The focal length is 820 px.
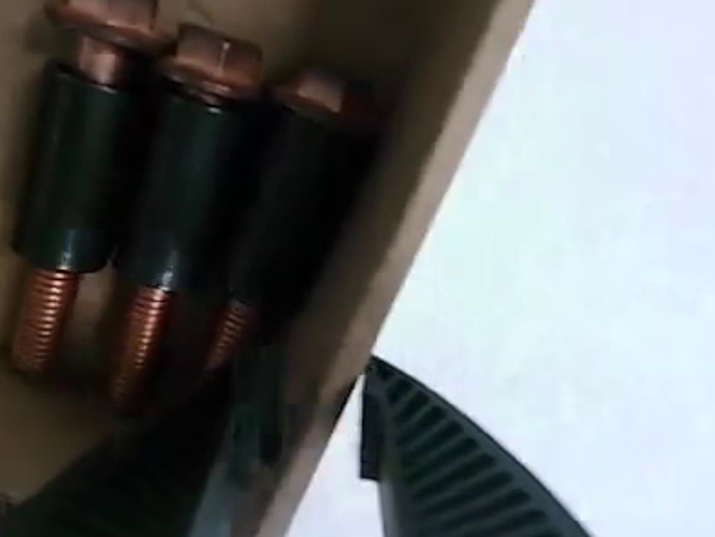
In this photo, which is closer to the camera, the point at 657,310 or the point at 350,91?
the point at 350,91

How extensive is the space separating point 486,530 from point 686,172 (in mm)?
92

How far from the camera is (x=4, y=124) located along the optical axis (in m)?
0.15

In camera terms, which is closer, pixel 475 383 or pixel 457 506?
pixel 457 506

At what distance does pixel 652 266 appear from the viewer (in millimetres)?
161

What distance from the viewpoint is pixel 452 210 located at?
0.521ft

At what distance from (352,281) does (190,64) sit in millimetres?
44

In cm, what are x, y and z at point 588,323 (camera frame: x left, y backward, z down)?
(-4.6, -16.4, 1.1)

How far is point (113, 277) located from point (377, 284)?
0.06 m

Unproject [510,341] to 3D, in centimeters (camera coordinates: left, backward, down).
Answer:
(-3.1, -16.6, 1.5)

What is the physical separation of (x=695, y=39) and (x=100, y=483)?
0.12 meters

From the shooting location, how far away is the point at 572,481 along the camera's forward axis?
17.3 centimetres

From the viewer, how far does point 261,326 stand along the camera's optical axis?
15.1 cm

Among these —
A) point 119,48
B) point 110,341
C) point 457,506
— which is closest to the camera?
point 457,506

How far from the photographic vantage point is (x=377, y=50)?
14.3 centimetres

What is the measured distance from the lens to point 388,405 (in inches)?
4.67

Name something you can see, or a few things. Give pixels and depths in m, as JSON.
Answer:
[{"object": "cardboard box", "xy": [463, 93], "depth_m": 0.108}]

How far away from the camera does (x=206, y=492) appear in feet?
0.33
